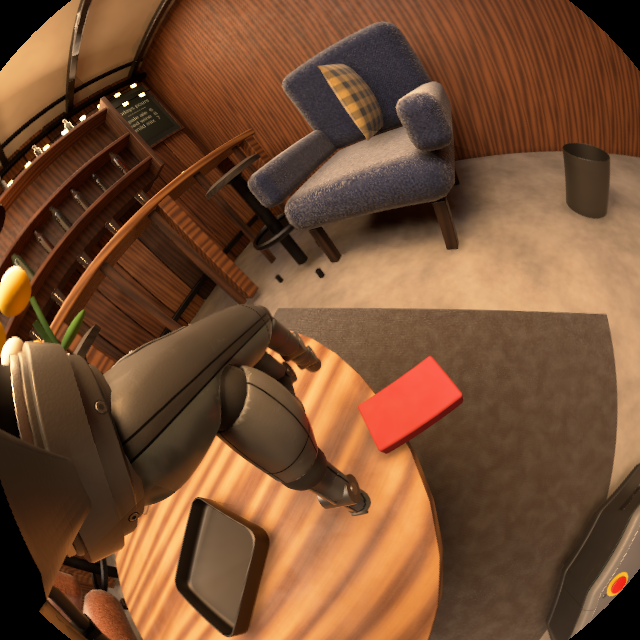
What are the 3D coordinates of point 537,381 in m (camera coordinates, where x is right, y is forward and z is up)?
(0.624, 0.489, -0.176)

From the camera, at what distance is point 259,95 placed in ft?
5.09

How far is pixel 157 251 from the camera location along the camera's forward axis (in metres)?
2.01

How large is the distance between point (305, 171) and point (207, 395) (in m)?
1.45

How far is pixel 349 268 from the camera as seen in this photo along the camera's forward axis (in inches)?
52.41

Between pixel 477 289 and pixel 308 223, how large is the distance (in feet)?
2.77

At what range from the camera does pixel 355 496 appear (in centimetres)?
11.7

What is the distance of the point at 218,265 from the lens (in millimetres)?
1459

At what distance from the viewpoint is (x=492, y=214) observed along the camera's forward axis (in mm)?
955

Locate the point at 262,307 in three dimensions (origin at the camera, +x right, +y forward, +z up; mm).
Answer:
(-35, 148, 8)

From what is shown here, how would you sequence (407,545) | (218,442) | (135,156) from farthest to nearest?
1. (135,156)
2. (218,442)
3. (407,545)

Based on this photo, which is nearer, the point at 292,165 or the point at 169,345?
the point at 169,345

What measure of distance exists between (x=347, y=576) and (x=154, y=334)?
2531 millimetres

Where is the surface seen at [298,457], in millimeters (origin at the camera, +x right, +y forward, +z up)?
(-9, 91, -57)

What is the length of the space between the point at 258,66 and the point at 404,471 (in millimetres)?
2684

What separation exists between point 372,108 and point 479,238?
889 millimetres

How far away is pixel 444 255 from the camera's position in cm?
99.2

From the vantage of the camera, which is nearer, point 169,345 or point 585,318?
point 169,345

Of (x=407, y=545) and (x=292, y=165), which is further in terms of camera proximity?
(x=292, y=165)

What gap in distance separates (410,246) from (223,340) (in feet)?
4.08

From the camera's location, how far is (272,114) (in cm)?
172.0

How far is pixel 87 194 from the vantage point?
117.5cm

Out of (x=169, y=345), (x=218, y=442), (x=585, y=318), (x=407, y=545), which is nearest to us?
(x=169, y=345)
